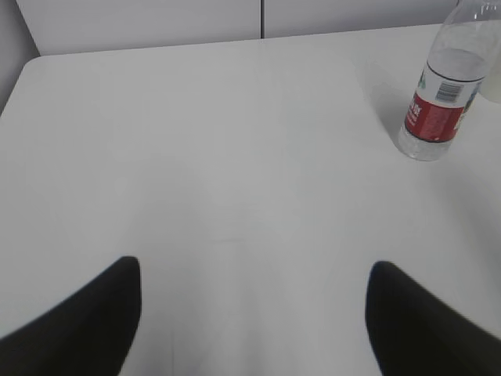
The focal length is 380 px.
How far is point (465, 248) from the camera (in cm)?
40.6
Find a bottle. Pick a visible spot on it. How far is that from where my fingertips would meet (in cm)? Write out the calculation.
Where the fingertips would meet: pixel (259, 281), depth ≈ 12.0 cm
Bottle: pixel (465, 48), depth ≈ 37.7 cm
Forward = object depth - fingertip depth = 37.7 - 12.0 = 25.7 cm
Right of the fingertips ≈ 20.5 cm
Down from the fingertips ≈ -15.7 cm
Distance = √(forward² + right² + down²) = √(25.7² + 20.5² + (-15.7)²) = 36.4 cm
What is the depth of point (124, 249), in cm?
41.7
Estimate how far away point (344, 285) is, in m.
0.382
